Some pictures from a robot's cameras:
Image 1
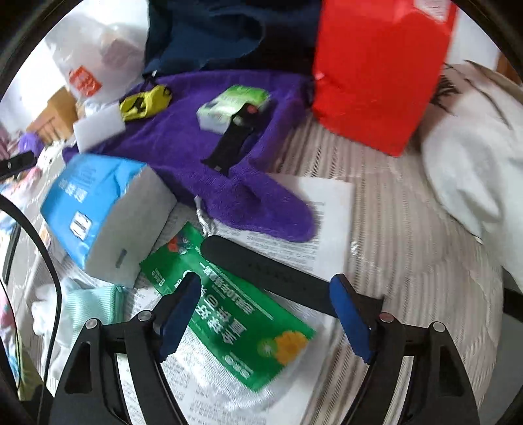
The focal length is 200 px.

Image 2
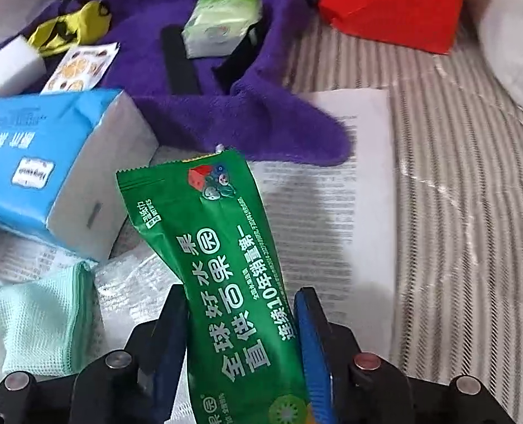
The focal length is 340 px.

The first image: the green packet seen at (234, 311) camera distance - 11.5 cm
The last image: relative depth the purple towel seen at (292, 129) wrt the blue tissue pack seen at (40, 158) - 3.7 cm
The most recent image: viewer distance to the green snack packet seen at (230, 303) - 11.4 cm
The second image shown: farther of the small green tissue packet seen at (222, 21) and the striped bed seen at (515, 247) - The small green tissue packet
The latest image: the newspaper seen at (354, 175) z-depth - 18.2 cm
